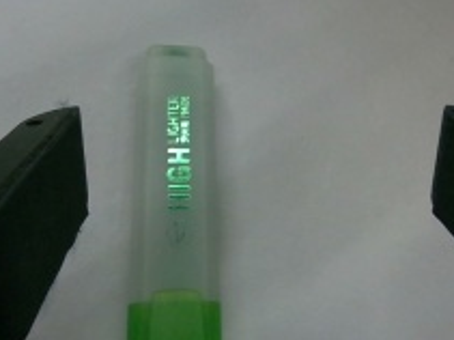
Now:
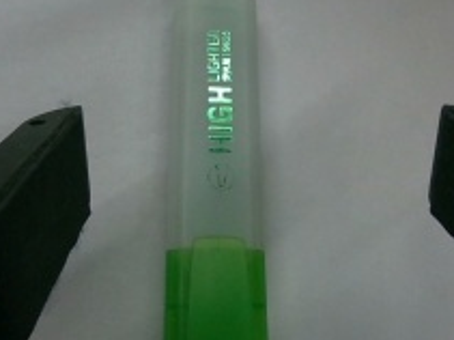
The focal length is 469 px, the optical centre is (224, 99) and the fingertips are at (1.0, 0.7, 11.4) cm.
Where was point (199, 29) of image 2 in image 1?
[160, 94]
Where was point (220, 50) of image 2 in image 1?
[179, 114]
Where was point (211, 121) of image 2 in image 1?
[171, 180]
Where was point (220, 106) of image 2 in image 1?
[179, 166]
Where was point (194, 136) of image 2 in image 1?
[155, 195]
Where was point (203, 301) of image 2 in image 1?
out of view
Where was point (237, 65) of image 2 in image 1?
[195, 128]
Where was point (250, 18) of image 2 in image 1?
[208, 83]
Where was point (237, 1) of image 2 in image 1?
[196, 68]
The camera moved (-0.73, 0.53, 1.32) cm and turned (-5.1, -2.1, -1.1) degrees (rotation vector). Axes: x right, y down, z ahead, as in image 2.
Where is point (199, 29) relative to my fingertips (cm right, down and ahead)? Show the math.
In image 1: (160, 94)
Lens distortion: small
Corrected for the turn = (160, 94) rotated by (5.1, 2.1, 1.1) degrees = (178, 51)
Shift in y = 51 − 29 = 22 px
Pixels from centre = 51 − 99 = -48 px
Depth = (focal length × move down − pixels from centre × move ahead) ÷ shift = (469 × 0.53 − (-48) × 1.32) ÷ 22 = (248.57 − (-63.36)) ÷ 22 = 311.93 ÷ 22 = 14.2 cm
Right of the camera = (x − centre x) × depth ÷ focal length = (199 − 224) × 14.2 ÷ 469 = -0.8 cm
Down from the camera = (y − centre y) × depth ÷ focal length = (29 − 99) × 14.2 ÷ 469 = -2.1 cm
From the fingertips = (right, down, depth) − fingertips = (-0.8, -2.1, 14.2) − (1.0, 0.7, 11.4) = (-1.8, -2.8, 2.8) cm
Between the fingers? no
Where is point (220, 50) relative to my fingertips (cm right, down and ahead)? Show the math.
In image 1: (179, 114)
Lens distortion: small
Corrected for the turn = (179, 114) rotated by (5.1, 2.1, 1.1) degrees = (196, 72)
Shift in x = 196 − 220 = -24 px
Pixels from centre = 196 − 224 = -28 px
Depth = (focal length × move right − pixels from centre × move ahead) ÷ shift = (469 × (-0.73) − (-28) × 1.32) ÷ (-24) = (-342.37 − (-36.96)) ÷ (-24) = -305.41 ÷ (-24) = 12.7 cm
Right of the camera = (x − centre x) × depth ÷ focal length = (220 − 224) × 12.7 ÷ 469 = -0.1 cm
Down from the camera = (y − centre y) × depth ÷ focal length = (50 − 99) × 12.7 ÷ 469 = -1.3 cm
From the fingertips = (right, down, depth) − fingertips = (-0.1, -1.3, 12.7) − (1.0, 0.7, 11.4) = (-1.1, -2.0, 1.3) cm
Between the fingers? no
